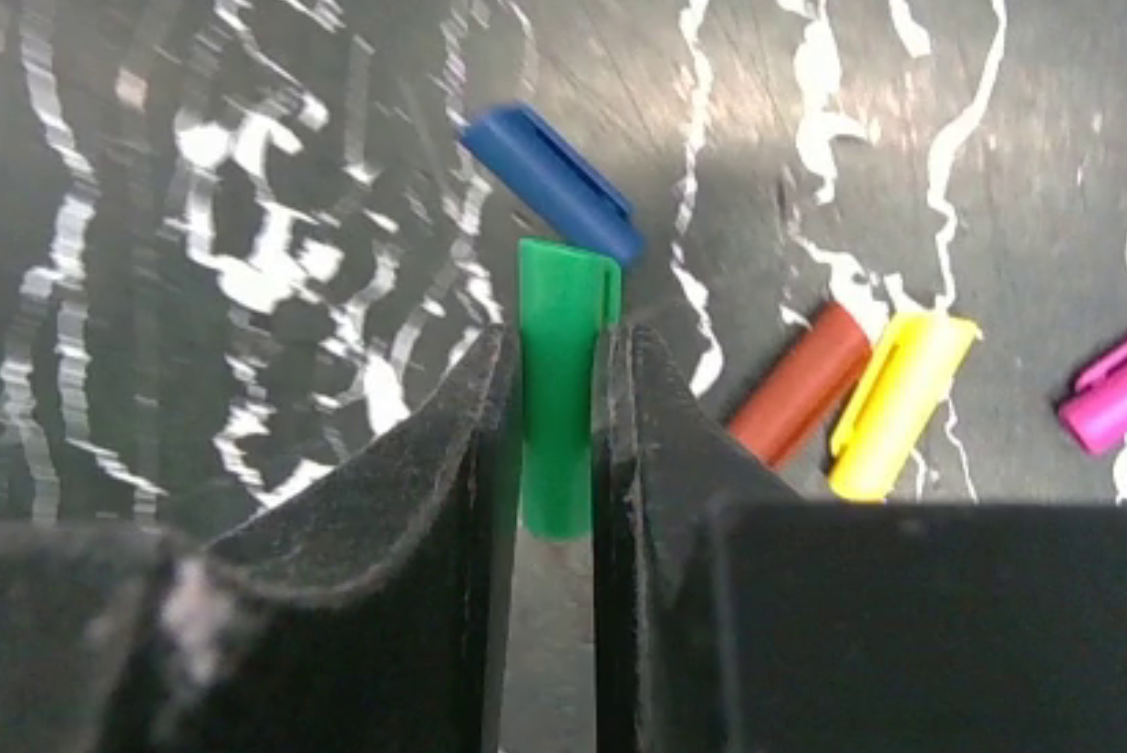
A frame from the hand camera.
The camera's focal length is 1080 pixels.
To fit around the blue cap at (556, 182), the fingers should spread 1.5 cm.
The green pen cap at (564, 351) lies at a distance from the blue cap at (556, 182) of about 7.2 cm.
